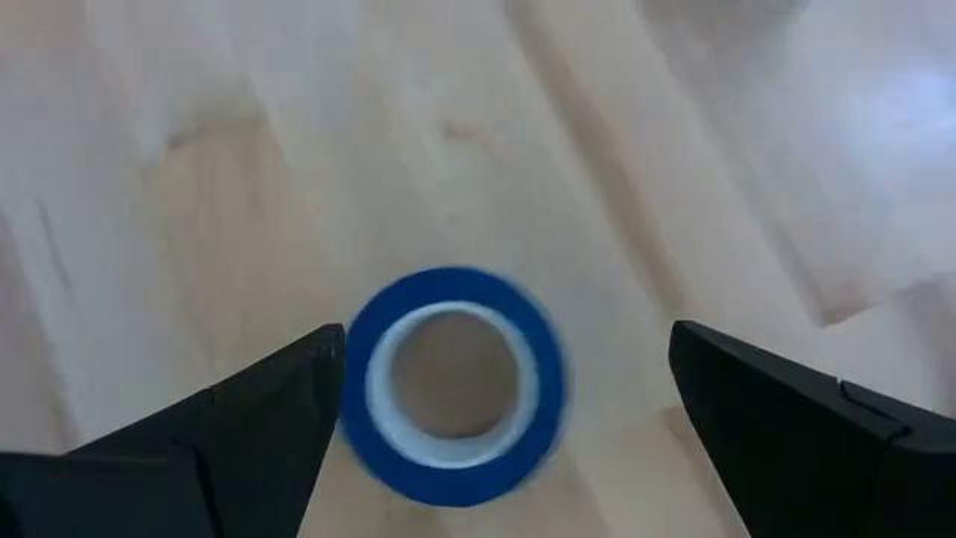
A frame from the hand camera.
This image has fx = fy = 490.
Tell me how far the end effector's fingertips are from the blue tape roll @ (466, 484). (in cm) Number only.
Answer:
4.1
